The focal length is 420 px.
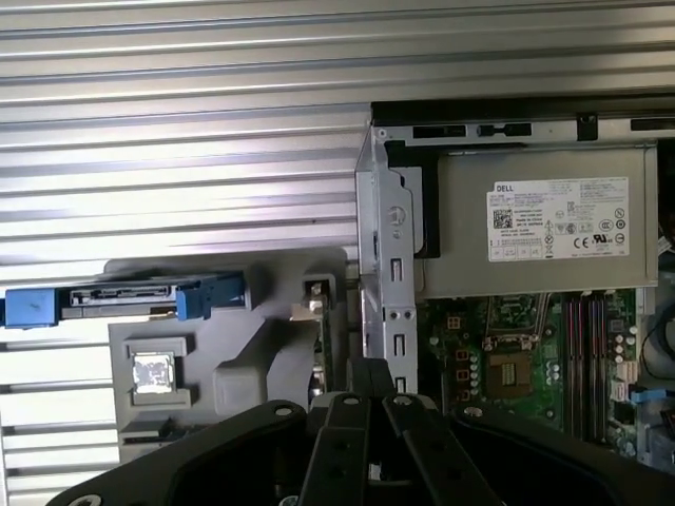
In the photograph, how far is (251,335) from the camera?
373 mm

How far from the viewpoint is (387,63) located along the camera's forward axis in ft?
1.209

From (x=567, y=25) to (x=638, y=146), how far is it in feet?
0.691

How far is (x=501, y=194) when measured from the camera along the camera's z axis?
0.730 ft

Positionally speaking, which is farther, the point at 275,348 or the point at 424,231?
the point at 275,348

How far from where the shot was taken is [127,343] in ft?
1.193

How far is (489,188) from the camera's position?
22.2cm

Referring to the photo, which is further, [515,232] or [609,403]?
[609,403]

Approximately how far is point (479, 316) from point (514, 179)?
0.175 meters

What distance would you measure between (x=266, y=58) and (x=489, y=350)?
0.327m

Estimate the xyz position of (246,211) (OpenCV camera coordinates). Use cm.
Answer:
(-8.3, -4.2, 37.5)

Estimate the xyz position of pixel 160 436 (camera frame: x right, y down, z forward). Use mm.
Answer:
(-154, 155, 358)

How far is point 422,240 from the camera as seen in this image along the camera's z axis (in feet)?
0.688

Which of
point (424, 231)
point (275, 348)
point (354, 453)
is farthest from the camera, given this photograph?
point (275, 348)

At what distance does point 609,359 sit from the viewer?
37.0cm

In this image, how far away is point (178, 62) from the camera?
36.7 cm

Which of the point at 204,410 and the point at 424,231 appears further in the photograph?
the point at 204,410

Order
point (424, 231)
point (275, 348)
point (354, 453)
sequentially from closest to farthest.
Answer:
1. point (354, 453)
2. point (424, 231)
3. point (275, 348)

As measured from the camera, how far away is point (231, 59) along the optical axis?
14.47 inches

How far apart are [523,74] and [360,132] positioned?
6.10 inches

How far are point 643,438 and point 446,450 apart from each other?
16.61 inches

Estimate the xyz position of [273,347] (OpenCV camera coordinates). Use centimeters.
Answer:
(-5.3, 7.4, 34.4)

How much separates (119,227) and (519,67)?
1.269ft
